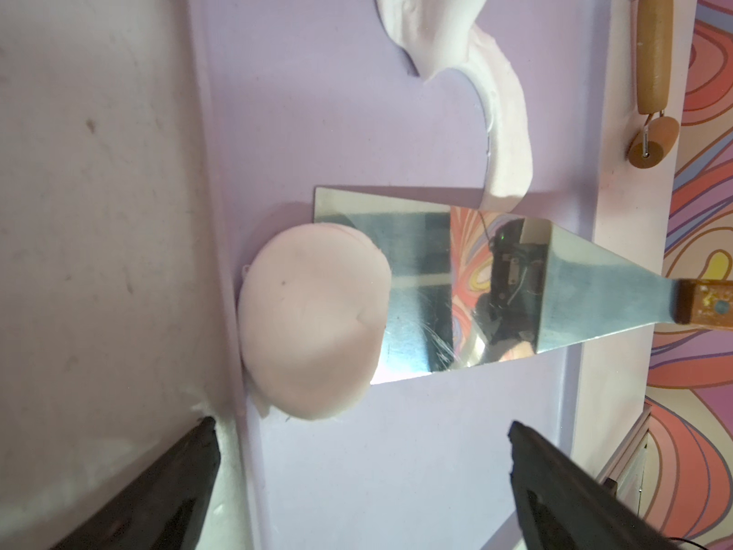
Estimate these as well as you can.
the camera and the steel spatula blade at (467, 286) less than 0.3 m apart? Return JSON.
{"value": true}

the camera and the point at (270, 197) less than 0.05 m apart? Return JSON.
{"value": false}

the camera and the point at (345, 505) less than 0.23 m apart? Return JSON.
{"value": true}

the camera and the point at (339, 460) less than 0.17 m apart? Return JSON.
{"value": true}

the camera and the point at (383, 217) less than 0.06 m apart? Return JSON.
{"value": false}

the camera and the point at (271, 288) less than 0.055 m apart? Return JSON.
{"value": false}

